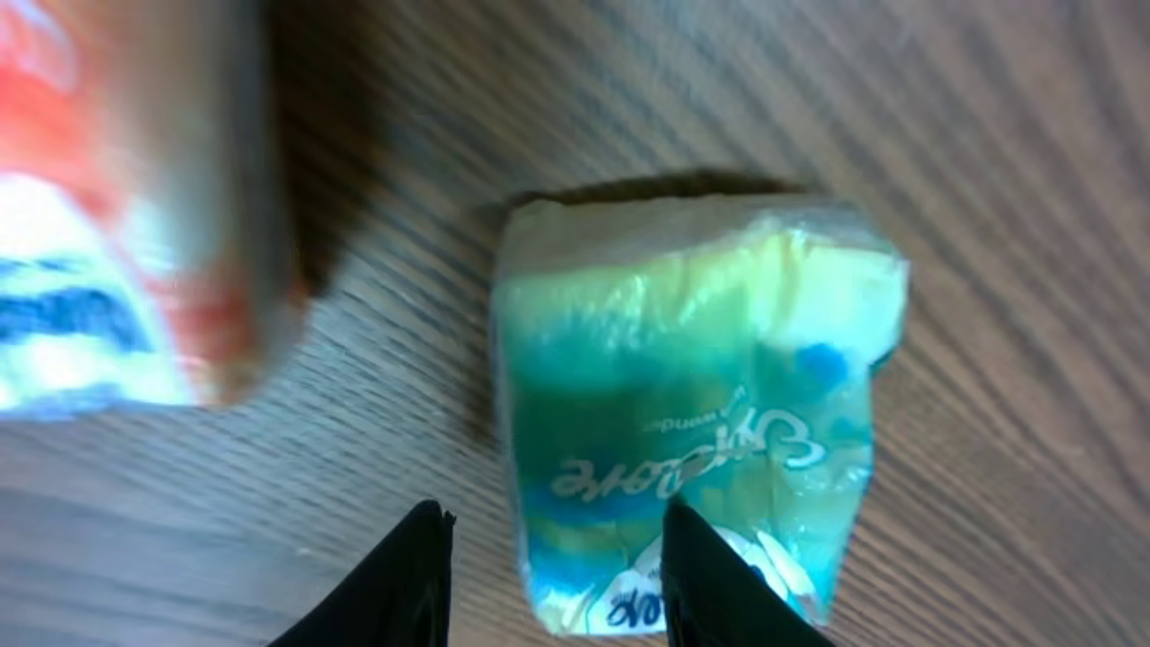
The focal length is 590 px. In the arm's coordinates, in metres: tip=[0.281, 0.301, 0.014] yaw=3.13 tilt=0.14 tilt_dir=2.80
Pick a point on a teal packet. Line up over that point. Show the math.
Teal packet: at (696, 315)
Going straight down, the gripper lands at: (568, 535)
Gap right in the image ≈ 0.017 m
Gap up in the image ≈ 0.040 m
Image right, in the arm's axes = (cos(yaw), sin(yaw)) = (cos(3.13), sin(3.13)) = (-1.000, 0.012)
Image up, in the arm's axes = (-sin(yaw), cos(yaw)) = (-0.012, -1.000)
Move = gap right × image right + gap up × image up = 0.017 × (-1.000, 0.012) + 0.040 × (-0.012, -1.000) = (-0.017, -0.040) m
New position = tip + move = (0.281, 0.301) + (-0.017, -0.040) = (0.264, 0.261) m
Distance to move = √((-0.017)² + (-0.040)²) = 0.043 m
Already lined up (within 0.02 m)? 0.043 ≥ 0.02, so no
